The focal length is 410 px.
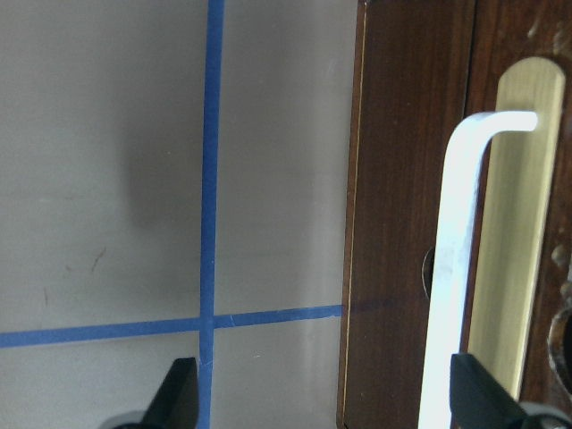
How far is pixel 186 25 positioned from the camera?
25.9 centimetres

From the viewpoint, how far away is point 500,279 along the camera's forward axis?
176mm

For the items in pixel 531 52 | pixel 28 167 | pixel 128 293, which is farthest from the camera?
pixel 128 293

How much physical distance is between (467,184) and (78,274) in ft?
0.770

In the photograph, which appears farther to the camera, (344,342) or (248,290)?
(344,342)

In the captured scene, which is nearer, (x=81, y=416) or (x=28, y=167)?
(x=28, y=167)

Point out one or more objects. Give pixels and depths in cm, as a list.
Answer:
- silver handle (460, 268): 16.3 cm

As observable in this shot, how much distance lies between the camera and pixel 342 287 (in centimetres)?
33.3

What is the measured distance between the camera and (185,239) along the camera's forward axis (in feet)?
0.931

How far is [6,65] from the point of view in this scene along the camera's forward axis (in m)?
0.232

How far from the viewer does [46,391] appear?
272 mm

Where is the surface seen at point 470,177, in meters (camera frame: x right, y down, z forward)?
(0.068, -0.015, 0.155)

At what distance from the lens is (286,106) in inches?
11.43

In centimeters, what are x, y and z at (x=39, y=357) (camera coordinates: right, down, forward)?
(-16.0, 9.1, 26.6)

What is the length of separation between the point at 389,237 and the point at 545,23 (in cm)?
14.4

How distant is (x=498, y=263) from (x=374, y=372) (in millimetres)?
153

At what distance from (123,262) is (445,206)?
0.205m

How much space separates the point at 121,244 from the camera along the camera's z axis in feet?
0.886
